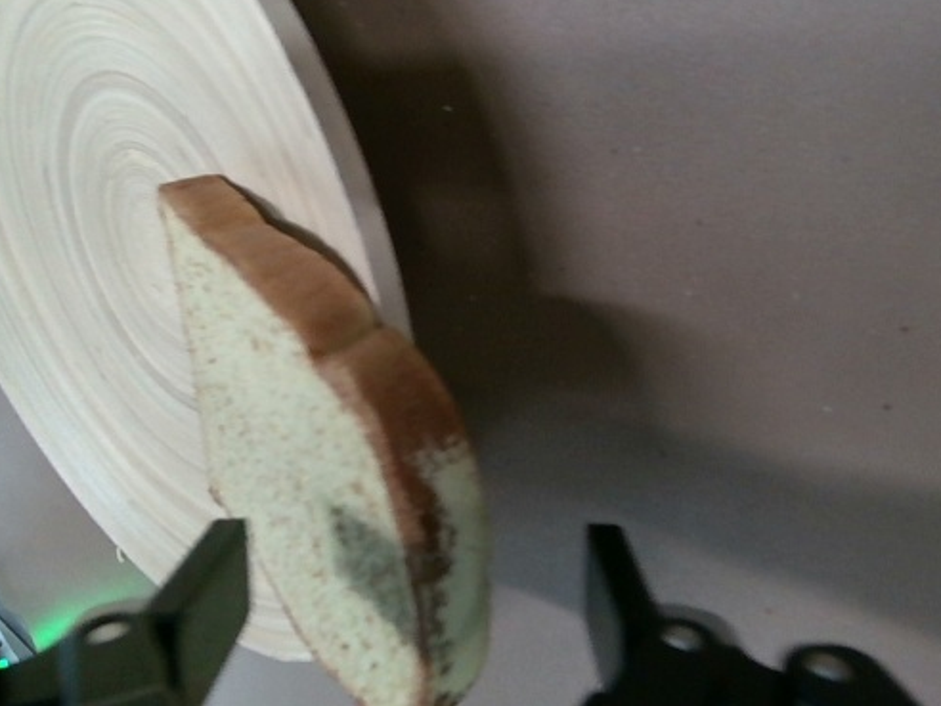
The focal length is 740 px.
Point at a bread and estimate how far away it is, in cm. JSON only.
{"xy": [331, 471], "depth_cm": 15.5}
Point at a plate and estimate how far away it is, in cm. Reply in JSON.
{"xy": [46, 203], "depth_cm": 29.9}
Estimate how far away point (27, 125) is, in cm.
28.1
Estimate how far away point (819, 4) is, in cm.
12.3
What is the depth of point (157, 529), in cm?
31.4
